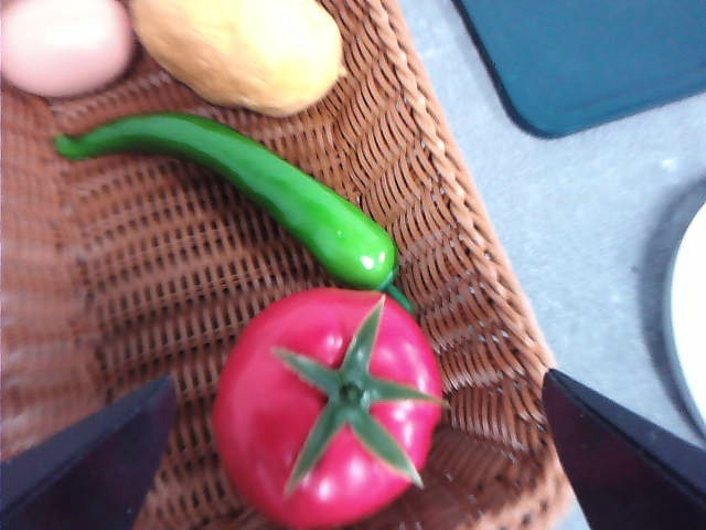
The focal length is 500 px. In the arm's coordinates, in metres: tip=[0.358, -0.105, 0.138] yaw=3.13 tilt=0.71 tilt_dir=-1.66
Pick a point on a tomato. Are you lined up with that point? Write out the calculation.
Tomato: at (328, 410)
Going straight down, the gripper lands at: (357, 399)
Offset right in the image ≈ -0.010 m
Offset up in the image ≈ -0.003 m
Image right, in the arm's axes = (cos(yaw), sin(yaw)) = (cos(3.13), sin(3.13)) = (-1.000, 0.012)
Image up, in the arm's axes = (-sin(yaw), cos(yaw)) = (-0.012, -1.000)
Move = offset right × image right + offset up × image up = -0.010 × (-1.000, 0.012) + (-0.003) × (-0.012, -1.000) = (0.010, 0.003) m
New position = tip + move = (0.358, -0.105) + (0.010, 0.003) = (0.368, -0.102) m
Distance to move = √(0.010² + 0.003²) = 0.010 m
Lined up (within 0.02 m)? 0.010 < 0.02, so yes
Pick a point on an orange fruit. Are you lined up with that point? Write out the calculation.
Orange fruit: at (237, 50)
Going straight down, the gripper lands at: (357, 399)
Offset right in the image ≈ -0.049 m
Offset up in the image ≈ 0.137 m
Image right, in the arm's axes = (cos(yaw), sin(yaw)) = (cos(3.13), sin(3.13)) = (-1.000, 0.012)
Image up, in the arm's axes = (-sin(yaw), cos(yaw)) = (-0.012, -1.000)
Move = offset right × image right + offset up × image up = -0.049 × (-1.000, 0.012) + 0.137 × (-0.012, -1.000) = (0.047, -0.138) m
New position = tip + move = (0.358, -0.105) + (0.047, -0.138) = (0.405, -0.243) m
Distance to move = √(0.047² + (-0.138)²) = 0.146 m
Lined up (within 0.02 m)? 0.146 ≥ 0.02, so no
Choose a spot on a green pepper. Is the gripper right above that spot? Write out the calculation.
Green pepper: at (277, 188)
Going straight down, the gripper lands at: (357, 399)
Offset right in the image ≈ -0.032 m
Offset up in the image ≈ 0.090 m
Image right, in the arm's axes = (cos(yaw), sin(yaw)) = (cos(3.13), sin(3.13)) = (-1.000, 0.012)
Image up, in the arm's axes = (-sin(yaw), cos(yaw)) = (-0.012, -1.000)
Move = offset right × image right + offset up × image up = -0.032 × (-1.000, 0.012) + 0.090 × (-0.012, -1.000) = (0.031, -0.090) m
New position = tip + move = (0.358, -0.105) + (0.031, -0.090) = (0.389, -0.195) m
Distance to move = √(0.031² + (-0.090)²) = 0.095 m
Lined up (within 0.02 m)? 0.095 ≥ 0.02, so no
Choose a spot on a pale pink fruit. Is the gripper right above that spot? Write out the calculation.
Pale pink fruit: at (61, 45)
Going straight down, the gripper lands at: (357, 399)
Offset right in the image ≈ -0.125 m
Offset up in the image ≈ 0.147 m
Image right, in the arm's axes = (cos(yaw), sin(yaw)) = (cos(3.13), sin(3.13)) = (-1.000, 0.012)
Image up, in the arm's axes = (-sin(yaw), cos(yaw)) = (-0.012, -1.000)
Move = offset right × image right + offset up × image up = -0.125 × (-1.000, 0.012) + 0.147 × (-0.012, -1.000) = (0.123, -0.148) m
New position = tip + move = (0.358, -0.105) + (0.123, -0.148) = (0.481, -0.253) m
Distance to move = √(0.123² + (-0.148)²) = 0.192 m
Lined up (within 0.02 m)? 0.192 ≥ 0.02, so no
